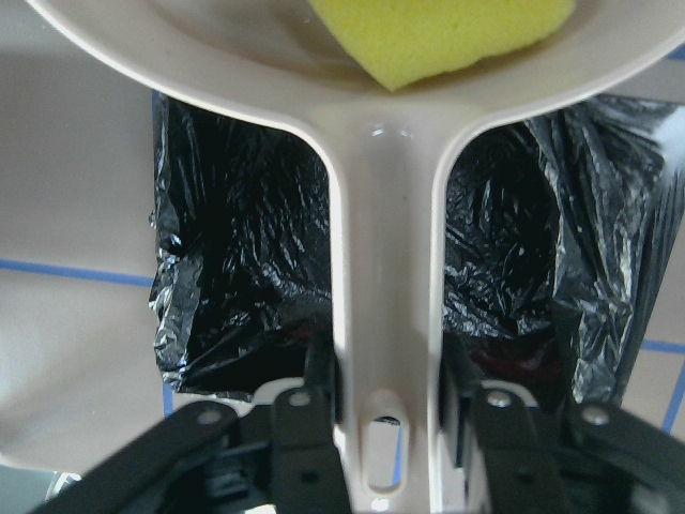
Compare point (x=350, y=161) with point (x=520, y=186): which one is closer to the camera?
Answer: point (x=350, y=161)
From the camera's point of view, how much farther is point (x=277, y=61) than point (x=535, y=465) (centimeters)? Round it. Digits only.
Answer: 7
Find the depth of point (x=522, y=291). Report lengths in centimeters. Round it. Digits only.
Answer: 40
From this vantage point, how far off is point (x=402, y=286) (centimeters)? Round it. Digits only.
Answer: 14
